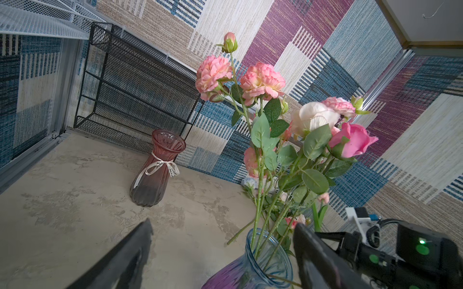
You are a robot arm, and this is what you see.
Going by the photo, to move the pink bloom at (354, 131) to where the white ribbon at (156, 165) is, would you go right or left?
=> left
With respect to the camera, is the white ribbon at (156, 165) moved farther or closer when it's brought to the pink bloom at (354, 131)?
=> closer
